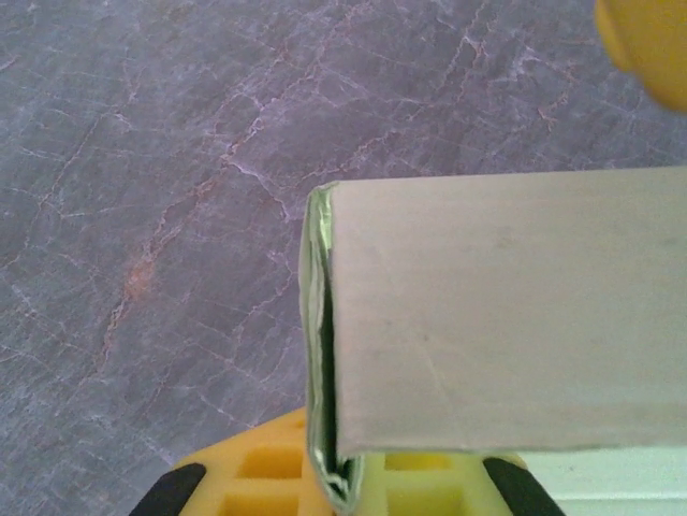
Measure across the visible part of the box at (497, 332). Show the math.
Actual size ≈ 3.7 cm
Opposite edges: (491, 175), (502, 449)
Apparent size = √((502 − 491)² + (449 − 175)²) = 274 px
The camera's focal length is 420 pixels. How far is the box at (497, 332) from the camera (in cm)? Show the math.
Distance from the camera = focal length × actual size / apparent size = 420 × 3.7 / 274 = 5.7 cm
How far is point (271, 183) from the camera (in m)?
0.18
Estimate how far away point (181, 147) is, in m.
0.19
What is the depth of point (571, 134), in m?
0.19
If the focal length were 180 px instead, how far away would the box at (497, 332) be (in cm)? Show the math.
Distance from the camera = focal length × actual size / apparent size = 180 × 3.7 / 274 = 2.4 cm
